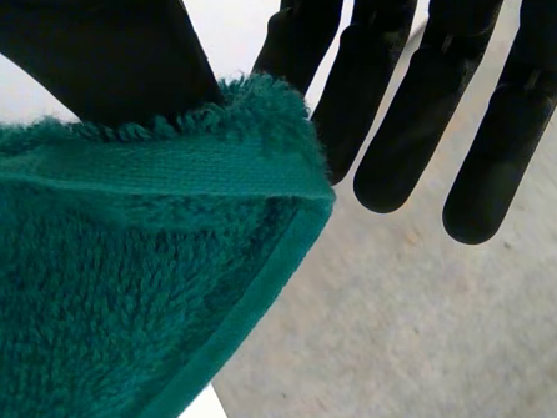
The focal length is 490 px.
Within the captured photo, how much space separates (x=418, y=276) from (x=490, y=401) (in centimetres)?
19.5

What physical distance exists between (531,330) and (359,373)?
24.0cm

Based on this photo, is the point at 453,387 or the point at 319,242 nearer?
the point at 453,387

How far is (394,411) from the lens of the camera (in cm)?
63.1

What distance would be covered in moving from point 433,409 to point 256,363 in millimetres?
301

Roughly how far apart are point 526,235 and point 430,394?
248mm

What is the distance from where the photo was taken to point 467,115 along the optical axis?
0.78m

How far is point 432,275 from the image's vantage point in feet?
2.25

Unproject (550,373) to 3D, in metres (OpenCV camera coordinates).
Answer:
(0.318, 0.193, 0.544)

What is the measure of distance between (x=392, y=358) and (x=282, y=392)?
184mm

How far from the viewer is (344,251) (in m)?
0.80

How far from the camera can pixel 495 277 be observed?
0.63 metres

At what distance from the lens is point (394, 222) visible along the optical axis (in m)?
0.77

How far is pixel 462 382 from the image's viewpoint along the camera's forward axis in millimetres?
597

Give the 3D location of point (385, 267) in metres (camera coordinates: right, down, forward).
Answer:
(0.163, 0.089, 0.737)

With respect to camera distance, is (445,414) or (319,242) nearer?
(445,414)

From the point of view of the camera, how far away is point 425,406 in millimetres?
610

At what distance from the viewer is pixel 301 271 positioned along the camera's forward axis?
827 mm

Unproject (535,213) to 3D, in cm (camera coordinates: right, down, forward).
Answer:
(34.8, 0.6, 64.1)

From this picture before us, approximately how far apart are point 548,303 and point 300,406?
37.4 cm
